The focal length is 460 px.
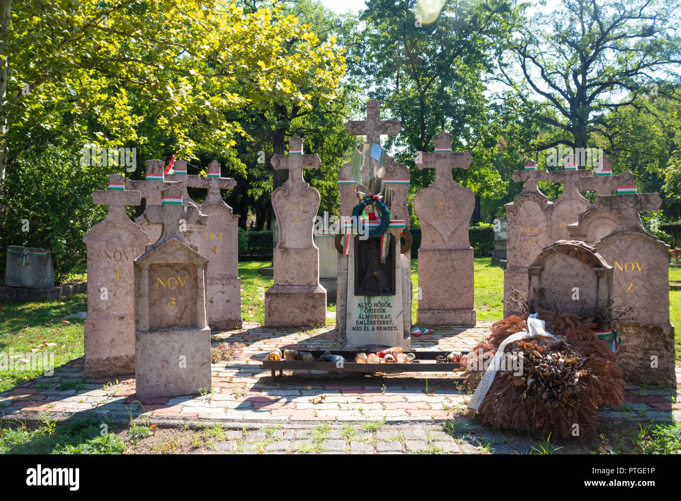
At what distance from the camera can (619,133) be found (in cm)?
2719

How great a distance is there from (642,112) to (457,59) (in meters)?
14.4

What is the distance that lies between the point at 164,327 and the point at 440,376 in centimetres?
351

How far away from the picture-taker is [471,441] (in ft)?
13.5

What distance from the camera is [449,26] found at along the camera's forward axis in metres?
24.1

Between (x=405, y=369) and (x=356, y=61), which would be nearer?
(x=405, y=369)

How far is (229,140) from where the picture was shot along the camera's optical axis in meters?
14.5

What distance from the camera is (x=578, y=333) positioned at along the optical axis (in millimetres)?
4828

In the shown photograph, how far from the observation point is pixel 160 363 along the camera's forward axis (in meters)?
5.39

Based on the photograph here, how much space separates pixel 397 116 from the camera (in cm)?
2406

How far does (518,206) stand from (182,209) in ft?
25.7

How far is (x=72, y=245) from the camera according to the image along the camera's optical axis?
12117 millimetres

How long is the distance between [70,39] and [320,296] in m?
7.08

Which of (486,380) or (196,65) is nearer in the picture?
(486,380)

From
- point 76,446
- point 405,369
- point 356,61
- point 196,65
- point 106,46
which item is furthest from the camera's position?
point 356,61

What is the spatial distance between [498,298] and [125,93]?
11602 millimetres

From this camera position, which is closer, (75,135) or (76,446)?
(76,446)

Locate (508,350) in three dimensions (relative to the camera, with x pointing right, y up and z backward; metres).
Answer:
(1.74, -1.04, -4.79)

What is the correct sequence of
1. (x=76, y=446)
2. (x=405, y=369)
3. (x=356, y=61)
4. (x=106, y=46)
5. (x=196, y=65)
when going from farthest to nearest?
(x=356, y=61), (x=196, y=65), (x=106, y=46), (x=405, y=369), (x=76, y=446)

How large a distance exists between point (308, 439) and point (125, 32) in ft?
30.2

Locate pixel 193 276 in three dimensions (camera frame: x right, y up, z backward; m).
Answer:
(-1.79, -0.32, -5.61)

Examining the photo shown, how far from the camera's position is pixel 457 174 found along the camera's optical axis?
24078 millimetres

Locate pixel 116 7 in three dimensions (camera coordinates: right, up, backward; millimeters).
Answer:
(-4400, 4770, -9070)
